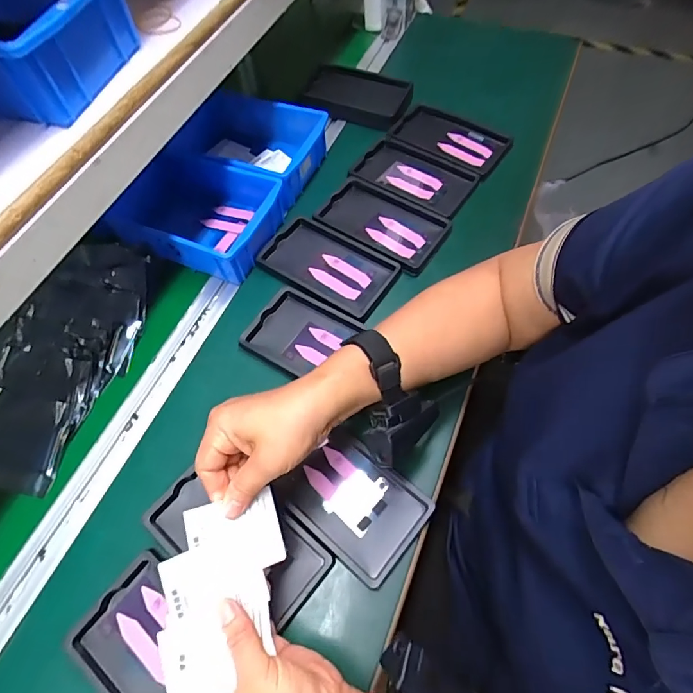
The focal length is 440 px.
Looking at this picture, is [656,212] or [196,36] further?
[196,36]

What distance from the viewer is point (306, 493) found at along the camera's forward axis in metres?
0.422

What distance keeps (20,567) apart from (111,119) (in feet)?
1.347

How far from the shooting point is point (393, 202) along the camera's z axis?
601 mm

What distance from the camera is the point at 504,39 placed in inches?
27.17

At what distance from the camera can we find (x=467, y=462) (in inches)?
20.20

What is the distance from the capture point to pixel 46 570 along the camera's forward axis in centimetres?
41.0

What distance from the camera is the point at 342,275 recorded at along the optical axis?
0.548 m

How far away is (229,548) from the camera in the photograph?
32.4cm

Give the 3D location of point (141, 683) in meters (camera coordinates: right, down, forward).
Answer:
(-0.167, 0.273, 0.361)

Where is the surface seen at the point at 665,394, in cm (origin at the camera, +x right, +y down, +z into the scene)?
(14.9, 2.2, 20.7)

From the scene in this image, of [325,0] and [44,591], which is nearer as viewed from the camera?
[44,591]

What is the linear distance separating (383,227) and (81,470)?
0.447m

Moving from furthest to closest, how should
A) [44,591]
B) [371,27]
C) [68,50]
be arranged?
[371,27] > [44,591] > [68,50]

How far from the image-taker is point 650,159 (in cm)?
103.3

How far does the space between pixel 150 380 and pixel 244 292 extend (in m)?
0.151

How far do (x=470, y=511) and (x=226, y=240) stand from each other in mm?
437

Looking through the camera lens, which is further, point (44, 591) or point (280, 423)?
point (44, 591)

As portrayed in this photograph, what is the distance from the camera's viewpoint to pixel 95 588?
1.303 ft

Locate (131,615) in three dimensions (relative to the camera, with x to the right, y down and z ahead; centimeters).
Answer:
(-18.6, 23.2, 38.4)

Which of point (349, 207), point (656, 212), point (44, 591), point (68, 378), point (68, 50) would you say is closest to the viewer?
point (656, 212)

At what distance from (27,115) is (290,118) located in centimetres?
37.2

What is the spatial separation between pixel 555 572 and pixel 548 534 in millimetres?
22
